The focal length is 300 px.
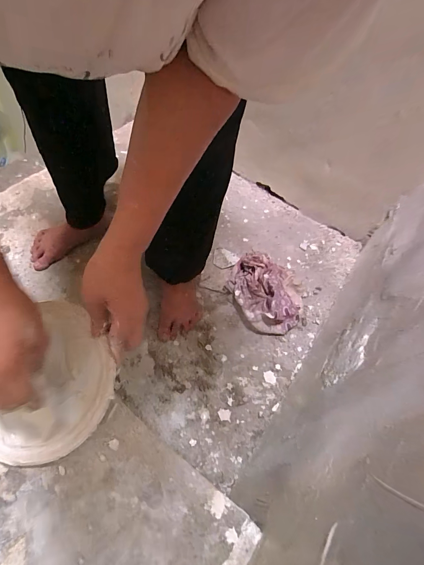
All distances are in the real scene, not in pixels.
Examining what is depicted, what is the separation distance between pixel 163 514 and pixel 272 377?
393 millimetres

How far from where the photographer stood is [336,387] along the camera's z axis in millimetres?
385

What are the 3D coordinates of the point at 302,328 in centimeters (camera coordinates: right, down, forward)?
(20.1, 11.0, 71.8)

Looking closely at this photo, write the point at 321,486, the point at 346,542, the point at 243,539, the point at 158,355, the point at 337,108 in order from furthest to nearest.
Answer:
the point at 337,108
the point at 158,355
the point at 243,539
the point at 321,486
the point at 346,542

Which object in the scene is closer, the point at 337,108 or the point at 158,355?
the point at 158,355

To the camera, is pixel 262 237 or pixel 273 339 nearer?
pixel 273 339

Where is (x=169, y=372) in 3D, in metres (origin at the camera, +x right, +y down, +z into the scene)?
(-0.095, 0.192, 0.609)

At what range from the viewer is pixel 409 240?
552mm

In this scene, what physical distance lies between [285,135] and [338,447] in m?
0.818

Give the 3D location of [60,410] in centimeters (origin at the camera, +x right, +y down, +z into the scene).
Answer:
(-17.1, 14.5, 30.6)

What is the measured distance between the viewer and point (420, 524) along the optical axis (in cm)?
16.3

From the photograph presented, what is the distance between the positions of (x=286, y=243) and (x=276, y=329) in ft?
0.879

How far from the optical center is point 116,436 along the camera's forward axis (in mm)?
322

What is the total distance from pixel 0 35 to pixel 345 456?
0.410 m

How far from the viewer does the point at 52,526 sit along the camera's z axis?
0.886 feet

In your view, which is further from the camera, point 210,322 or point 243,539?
point 210,322

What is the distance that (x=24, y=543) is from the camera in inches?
10.15

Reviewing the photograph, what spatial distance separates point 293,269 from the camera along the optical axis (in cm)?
80.2

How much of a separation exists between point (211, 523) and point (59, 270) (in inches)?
24.20

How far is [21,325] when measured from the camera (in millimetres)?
239

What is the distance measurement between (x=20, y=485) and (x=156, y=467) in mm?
145

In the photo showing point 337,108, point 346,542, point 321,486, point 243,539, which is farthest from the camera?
point 337,108

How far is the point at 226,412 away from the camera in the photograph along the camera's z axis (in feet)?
1.923
